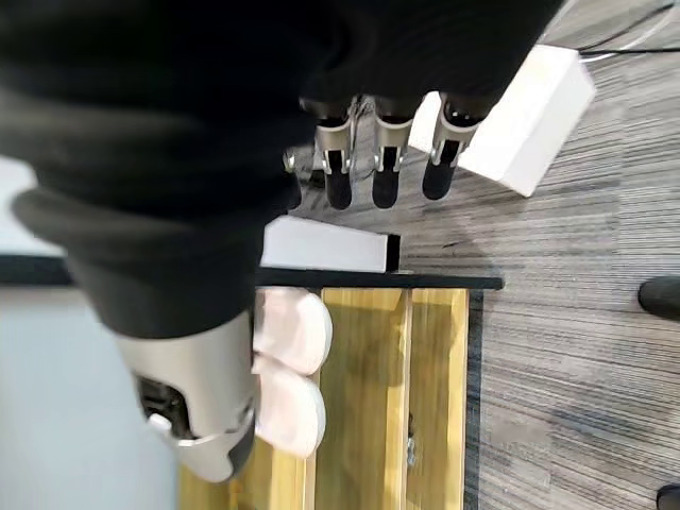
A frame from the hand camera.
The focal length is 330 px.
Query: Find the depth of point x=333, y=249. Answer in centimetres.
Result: about 75.2 cm
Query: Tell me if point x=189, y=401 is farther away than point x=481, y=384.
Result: no
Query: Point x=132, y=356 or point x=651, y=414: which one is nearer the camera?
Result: point x=132, y=356
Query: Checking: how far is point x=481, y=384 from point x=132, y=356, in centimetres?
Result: about 78.9 cm
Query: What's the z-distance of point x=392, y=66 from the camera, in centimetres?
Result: about 6.3 cm
